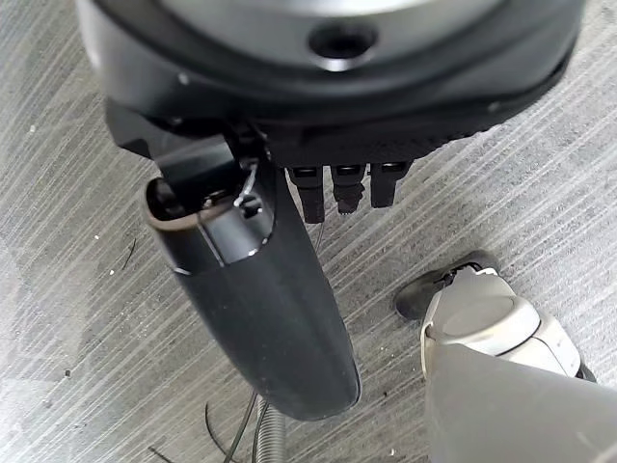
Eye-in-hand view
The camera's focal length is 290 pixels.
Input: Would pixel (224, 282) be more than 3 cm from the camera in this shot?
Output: yes
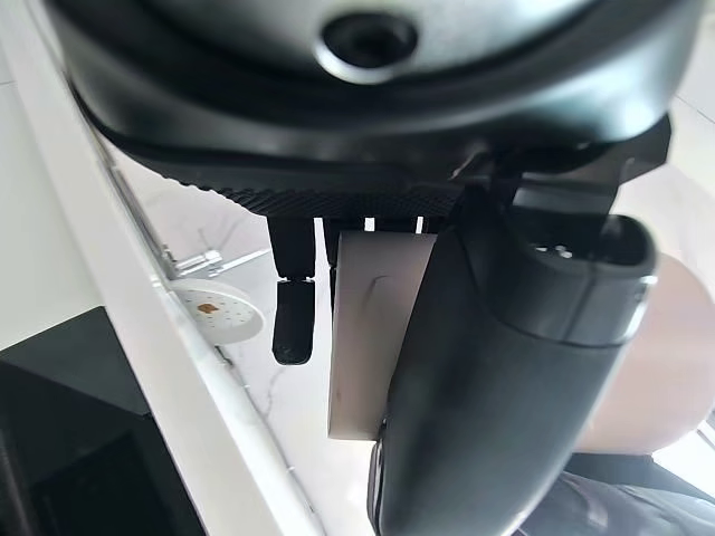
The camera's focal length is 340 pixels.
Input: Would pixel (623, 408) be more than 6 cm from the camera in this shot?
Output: yes
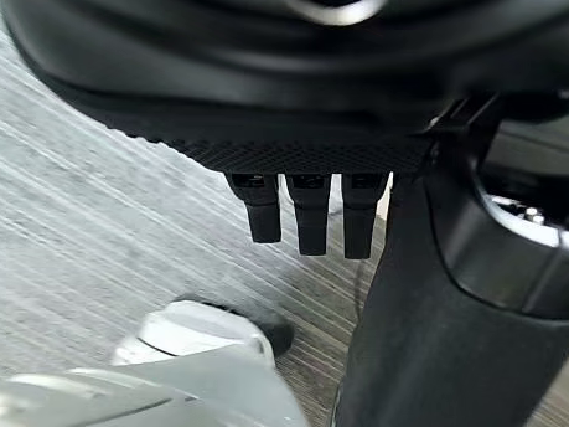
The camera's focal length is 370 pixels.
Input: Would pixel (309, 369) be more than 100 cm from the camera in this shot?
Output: no
